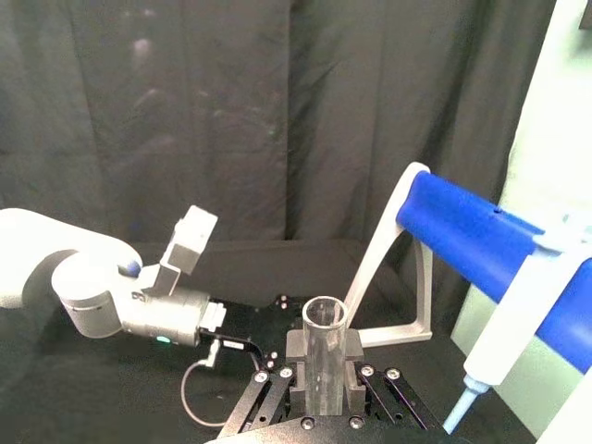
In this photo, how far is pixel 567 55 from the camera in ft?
2.238

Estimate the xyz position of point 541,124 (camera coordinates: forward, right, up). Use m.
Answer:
(0.737, 0.503, 0.201)

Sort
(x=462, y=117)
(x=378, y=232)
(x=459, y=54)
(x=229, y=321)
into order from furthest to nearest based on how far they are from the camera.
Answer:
(x=462, y=117) → (x=459, y=54) → (x=378, y=232) → (x=229, y=321)

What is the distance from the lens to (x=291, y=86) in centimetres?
71.7

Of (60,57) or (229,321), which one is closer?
(229,321)

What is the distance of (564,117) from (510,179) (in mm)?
172

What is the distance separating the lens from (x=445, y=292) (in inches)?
37.14

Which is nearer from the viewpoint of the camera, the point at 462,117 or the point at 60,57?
the point at 60,57

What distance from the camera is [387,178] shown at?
2.701 feet

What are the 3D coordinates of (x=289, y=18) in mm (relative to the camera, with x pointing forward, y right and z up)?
(658, -11, 371)

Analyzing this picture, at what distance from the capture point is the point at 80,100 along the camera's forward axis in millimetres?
677

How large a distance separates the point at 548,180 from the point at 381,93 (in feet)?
1.238

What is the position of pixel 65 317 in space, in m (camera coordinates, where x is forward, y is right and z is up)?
(0.542, -0.345, -0.143)

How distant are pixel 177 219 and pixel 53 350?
1.214ft

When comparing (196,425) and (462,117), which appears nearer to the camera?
(196,425)

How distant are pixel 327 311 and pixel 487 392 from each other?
0.443 meters

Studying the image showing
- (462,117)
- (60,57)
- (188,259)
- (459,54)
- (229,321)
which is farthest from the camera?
(462,117)

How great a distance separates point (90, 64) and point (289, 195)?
0.454 meters

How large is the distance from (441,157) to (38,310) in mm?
817

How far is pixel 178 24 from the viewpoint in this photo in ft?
2.107

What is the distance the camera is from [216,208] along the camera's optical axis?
799 millimetres

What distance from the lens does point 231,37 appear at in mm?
659

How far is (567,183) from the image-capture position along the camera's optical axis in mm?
682
